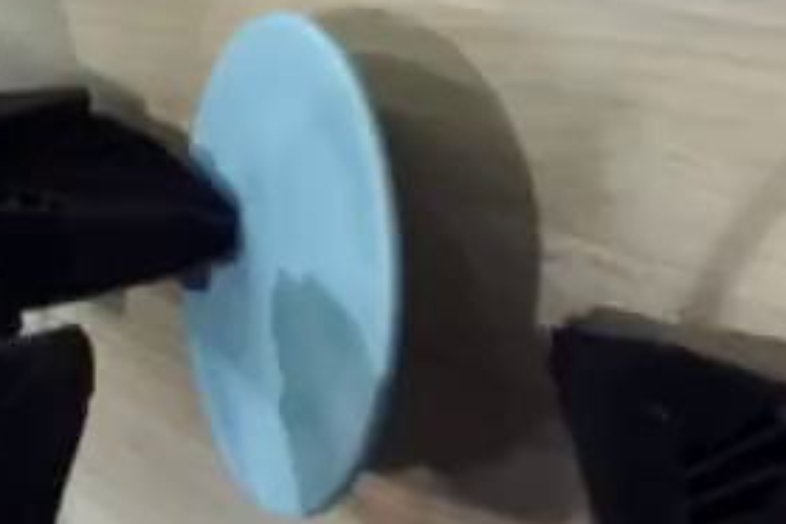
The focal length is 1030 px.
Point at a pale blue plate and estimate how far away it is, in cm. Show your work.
Pixel: (291, 319)
Opposite edges: (291, 15), (291, 514)
Apparent span = 514 - 15 = 499 px
Real span ≈ 10.9 cm
Depth = focal length * real span / apparent span = 1030 * 10.9 / 499 = 22.5 cm
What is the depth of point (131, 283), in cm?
25.1
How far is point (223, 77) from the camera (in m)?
0.259
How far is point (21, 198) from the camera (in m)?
0.239
